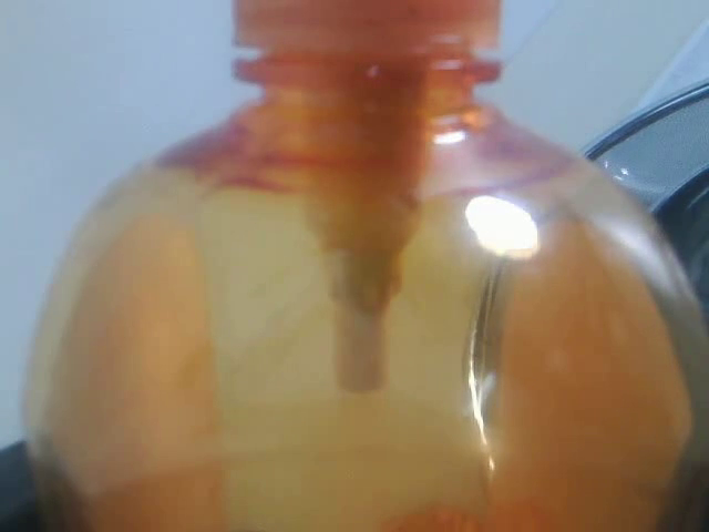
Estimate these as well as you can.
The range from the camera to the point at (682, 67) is 36cm.
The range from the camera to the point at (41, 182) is 28cm.
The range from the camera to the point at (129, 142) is 29cm.
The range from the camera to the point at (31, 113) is 27cm.
